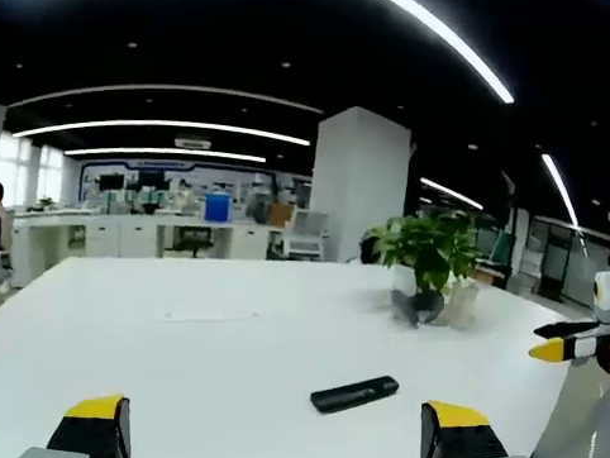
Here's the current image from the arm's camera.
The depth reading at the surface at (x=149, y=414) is 0.231 m.
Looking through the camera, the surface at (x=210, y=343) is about 0.437 m away.
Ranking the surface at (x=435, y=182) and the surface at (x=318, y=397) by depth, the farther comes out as the surface at (x=435, y=182).
